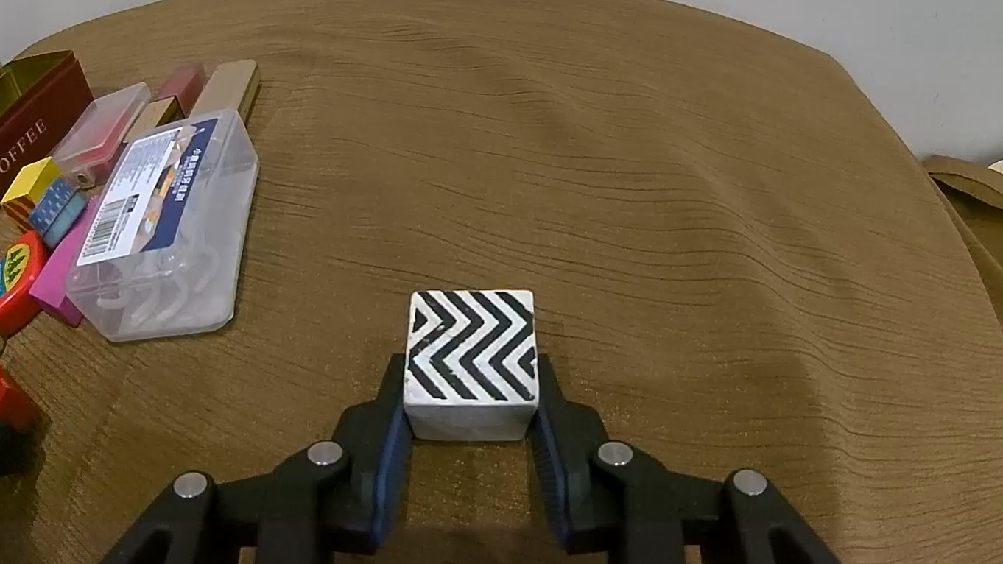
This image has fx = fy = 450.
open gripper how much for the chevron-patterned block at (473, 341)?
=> I'd say 3.0 cm.
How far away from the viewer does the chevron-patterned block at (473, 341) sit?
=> The chevron-patterned block at (473, 341) sits about 10.3 cm away.
